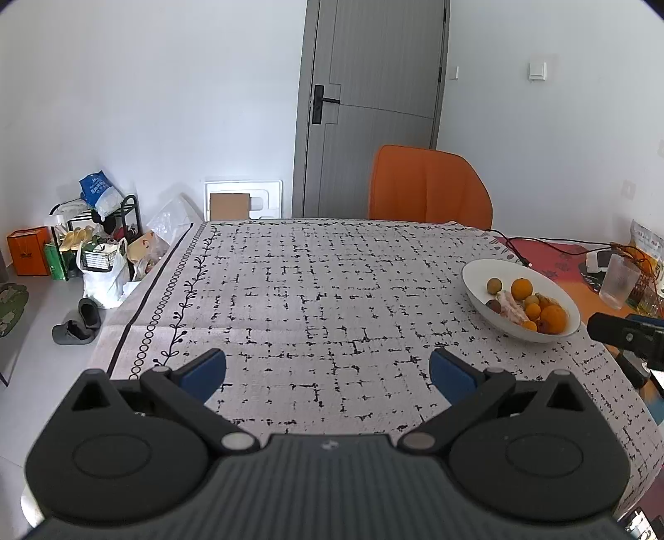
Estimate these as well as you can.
### How far off is the spot at (284, 130) from whoever took this picture?
(A) 4.17 m
(B) 1.01 m
(C) 1.62 m
(D) 2.60 m
C

### The spot at (437, 479) or the spot at (116, 85): which one is nearer the camera?
(A) the spot at (437, 479)
(B) the spot at (116, 85)
A

### What's the depth of the spot at (570, 308) in this frame?
(A) 0.13 m
(B) 0.37 m
(C) 0.22 m
(D) 0.08 m
B

### I'm trying to tell which is farther from the camera, the spot at (333, 61) or the spot at (261, 331).
(A) the spot at (333, 61)
(B) the spot at (261, 331)
A

### Estimate how far the spot at (285, 129) lies from the spot at (333, 61) in the physical scene.
(A) 0.50 m
(B) 0.95 m
(C) 0.26 m
A

### How far off is the spot at (285, 129) from whoever took this picture?
(A) 3.46 m
(B) 0.75 m
(C) 1.62 m
(D) 7.42 m
C

### Let me check the distance from the spot at (284, 130) to the spot at (116, 85).
(A) 0.27 m
(B) 0.55 m
(C) 1.12 m
C

